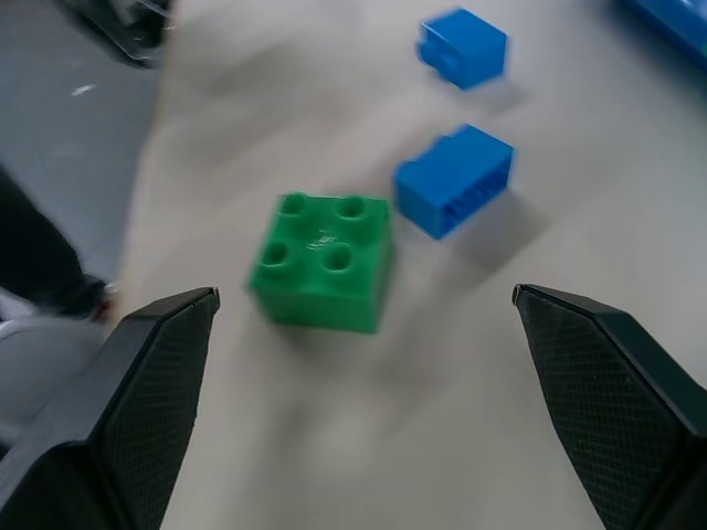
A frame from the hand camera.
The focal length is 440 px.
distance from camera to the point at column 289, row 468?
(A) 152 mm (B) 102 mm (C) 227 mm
(B) 102 mm
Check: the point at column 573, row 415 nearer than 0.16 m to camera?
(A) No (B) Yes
(B) Yes
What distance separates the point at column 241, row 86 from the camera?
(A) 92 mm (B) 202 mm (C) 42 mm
(B) 202 mm
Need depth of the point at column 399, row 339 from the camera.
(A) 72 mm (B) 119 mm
(B) 119 mm
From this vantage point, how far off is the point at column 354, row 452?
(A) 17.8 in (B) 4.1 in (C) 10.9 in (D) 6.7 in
(B) 4.1 in
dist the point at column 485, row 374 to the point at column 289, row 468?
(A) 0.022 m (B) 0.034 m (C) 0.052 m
(C) 0.052 m
